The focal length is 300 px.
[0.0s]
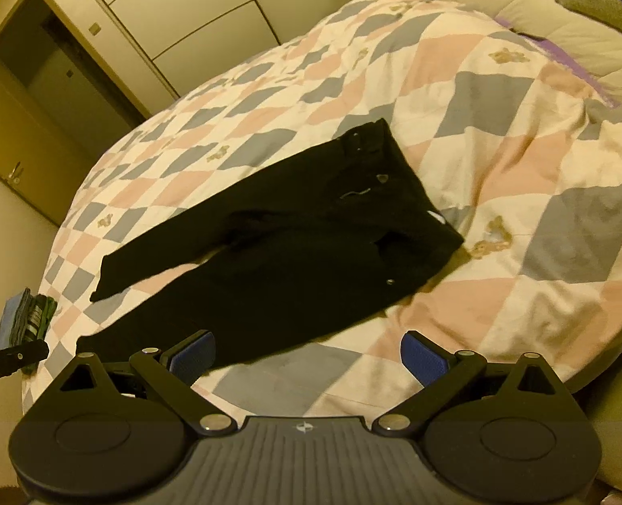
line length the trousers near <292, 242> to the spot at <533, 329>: 35.3 centimeters
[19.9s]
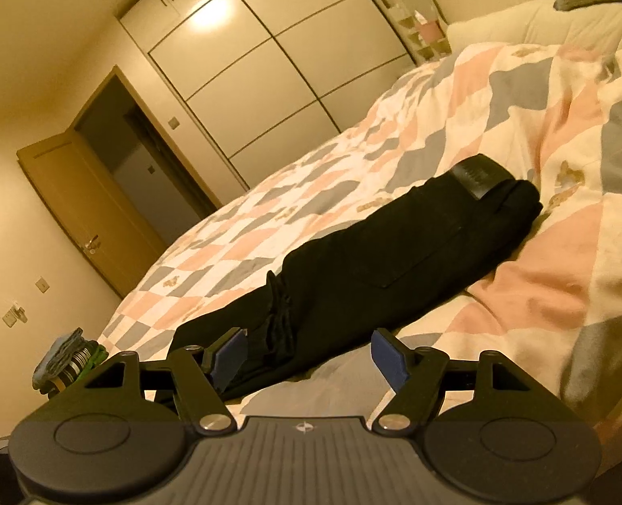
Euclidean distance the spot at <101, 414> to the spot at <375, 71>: 244.5 centimeters
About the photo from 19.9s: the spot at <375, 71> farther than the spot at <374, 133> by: 100.4 centimeters
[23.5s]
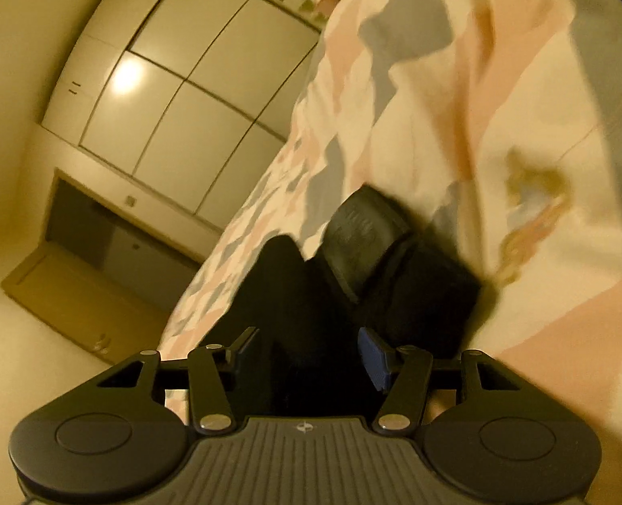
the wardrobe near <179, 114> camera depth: 189.4 centimeters
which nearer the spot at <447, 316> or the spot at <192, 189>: The spot at <447, 316>
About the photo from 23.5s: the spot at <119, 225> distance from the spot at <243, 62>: 259.6 centimeters
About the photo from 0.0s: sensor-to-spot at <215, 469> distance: 4.1 centimeters
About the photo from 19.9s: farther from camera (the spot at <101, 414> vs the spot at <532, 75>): The spot at <532, 75>
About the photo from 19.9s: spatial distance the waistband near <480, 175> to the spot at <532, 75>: 25.8 centimeters
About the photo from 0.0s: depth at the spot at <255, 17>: 160.0 centimeters
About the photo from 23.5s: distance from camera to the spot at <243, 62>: 179.4 centimeters
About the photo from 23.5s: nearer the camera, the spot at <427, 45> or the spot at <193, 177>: The spot at <427, 45>
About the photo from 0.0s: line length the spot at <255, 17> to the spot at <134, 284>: 197.6 centimeters
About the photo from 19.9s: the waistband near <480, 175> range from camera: 31.1 centimeters
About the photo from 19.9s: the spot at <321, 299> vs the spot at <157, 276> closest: The spot at <321, 299>
